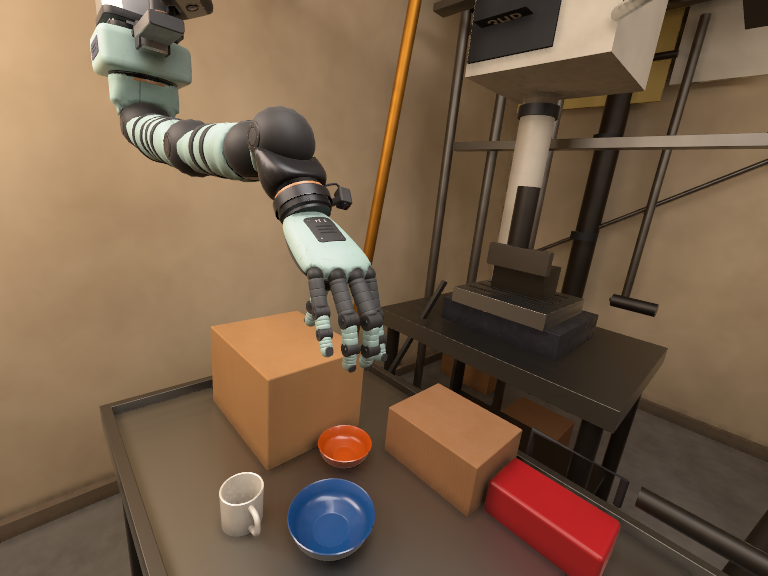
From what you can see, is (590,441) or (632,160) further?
(632,160)

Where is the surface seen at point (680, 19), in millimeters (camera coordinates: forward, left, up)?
(2439, -2036, 1844)

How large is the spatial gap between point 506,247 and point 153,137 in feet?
4.42

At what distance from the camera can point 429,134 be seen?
2670 millimetres

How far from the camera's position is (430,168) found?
9.099 feet

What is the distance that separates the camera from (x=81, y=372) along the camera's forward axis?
155.9cm

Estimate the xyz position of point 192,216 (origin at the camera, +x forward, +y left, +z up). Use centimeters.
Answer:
(170.4, 91.9, 34.3)

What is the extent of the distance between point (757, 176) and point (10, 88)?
12.904 feet

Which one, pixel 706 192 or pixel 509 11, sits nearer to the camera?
pixel 509 11

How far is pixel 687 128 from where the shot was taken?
2582 millimetres

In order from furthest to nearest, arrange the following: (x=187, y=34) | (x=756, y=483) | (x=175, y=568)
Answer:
1. (x=756, y=483)
2. (x=187, y=34)
3. (x=175, y=568)

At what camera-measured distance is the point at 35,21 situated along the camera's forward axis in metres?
1.22

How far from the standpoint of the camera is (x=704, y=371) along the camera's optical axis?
2674mm

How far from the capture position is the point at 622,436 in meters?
1.77

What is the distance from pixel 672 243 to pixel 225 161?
330.9 cm

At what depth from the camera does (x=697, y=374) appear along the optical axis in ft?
8.88

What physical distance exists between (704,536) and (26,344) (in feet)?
7.03

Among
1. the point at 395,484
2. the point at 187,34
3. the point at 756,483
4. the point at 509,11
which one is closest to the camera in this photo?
the point at 395,484

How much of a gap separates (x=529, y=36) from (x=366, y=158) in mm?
1199

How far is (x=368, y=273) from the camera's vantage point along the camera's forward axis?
367mm

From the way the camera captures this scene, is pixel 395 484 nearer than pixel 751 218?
Yes

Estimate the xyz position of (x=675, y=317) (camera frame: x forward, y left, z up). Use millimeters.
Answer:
(2761, -2266, -229)

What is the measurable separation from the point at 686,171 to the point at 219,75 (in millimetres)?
3142
